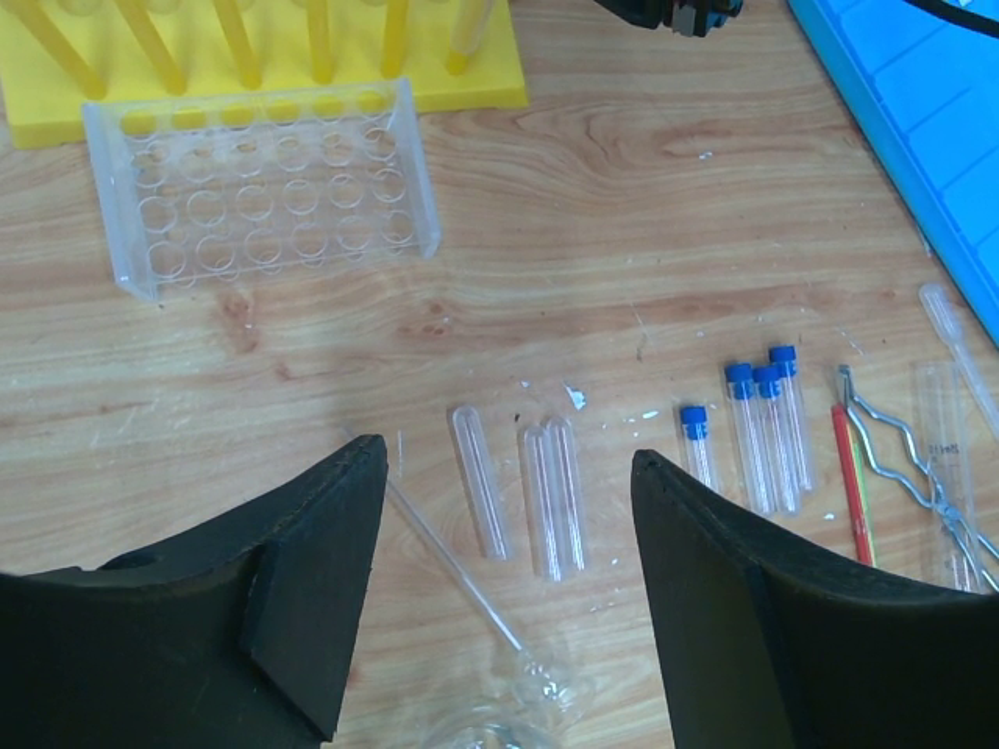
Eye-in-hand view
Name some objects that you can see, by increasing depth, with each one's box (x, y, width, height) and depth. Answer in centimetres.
1. yellow test tube rack: [0, 0, 528, 148]; 23.2 cm
2. clear glass test tube: [451, 404, 61, 156]; 30.1 cm
3. clear plastic pipette: [387, 479, 206, 245]; 30.1 cm
4. clear glass test tube: [521, 424, 47, 158]; 30.5 cm
5. clear glass test tube: [543, 417, 44, 154]; 30.8 cm
6. clear glass test tube: [679, 406, 41, 86]; 31.9 cm
7. clear glass test tube: [724, 362, 52, 154]; 33.6 cm
8. clear glass test tube: [770, 345, 46, 148]; 33.8 cm
9. clear glass test tube: [752, 365, 49, 150]; 34.0 cm
10. red stick: [830, 404, 44, 162]; 34.7 cm
11. clear glass test tube: [916, 362, 66, 231]; 36.1 cm
12. clear plastic pipette: [919, 284, 80, 156]; 37.3 cm
13. blue plastic tray: [788, 0, 211, 346]; 37.7 cm

